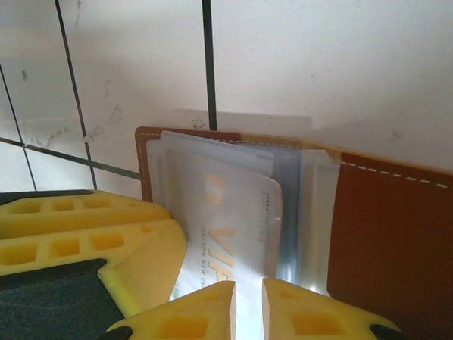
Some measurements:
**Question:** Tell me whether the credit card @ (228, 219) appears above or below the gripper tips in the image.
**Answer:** In the image, the credit card @ (228, 219) is above the gripper tips.

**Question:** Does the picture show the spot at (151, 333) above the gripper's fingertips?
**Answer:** No.

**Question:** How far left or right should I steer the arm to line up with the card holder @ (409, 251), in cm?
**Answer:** Should be 3.7 centimetres right.

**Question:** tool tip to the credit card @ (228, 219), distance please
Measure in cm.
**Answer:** Close to 2.6 centimetres.

